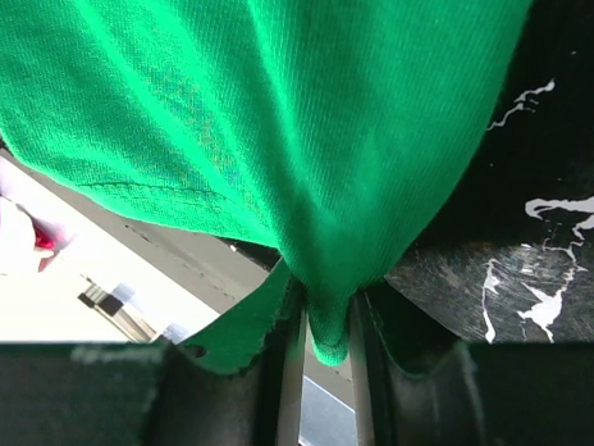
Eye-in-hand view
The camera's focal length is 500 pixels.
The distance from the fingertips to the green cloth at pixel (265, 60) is 0.077 m.
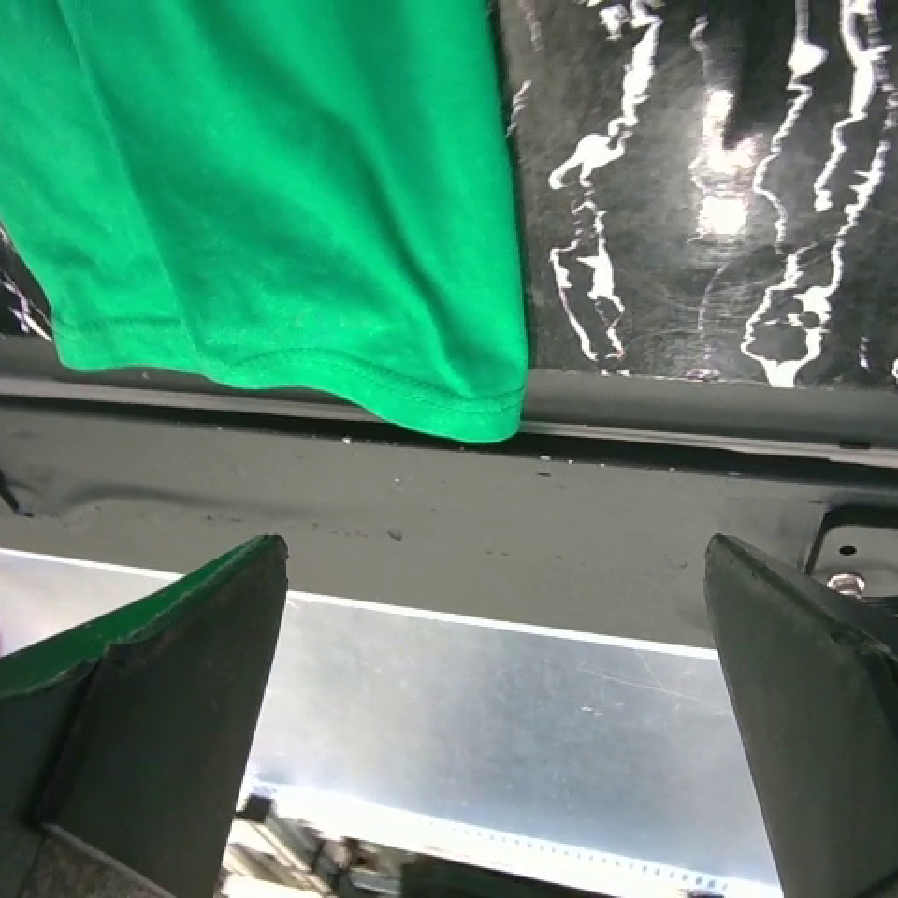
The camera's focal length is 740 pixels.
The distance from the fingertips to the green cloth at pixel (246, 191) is 0.139 m.
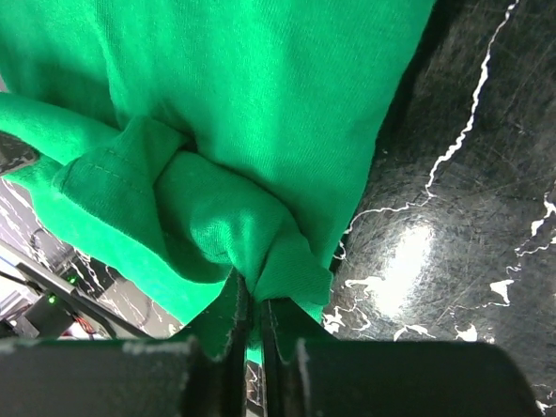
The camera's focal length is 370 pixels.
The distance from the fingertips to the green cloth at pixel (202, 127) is 0.060 m.
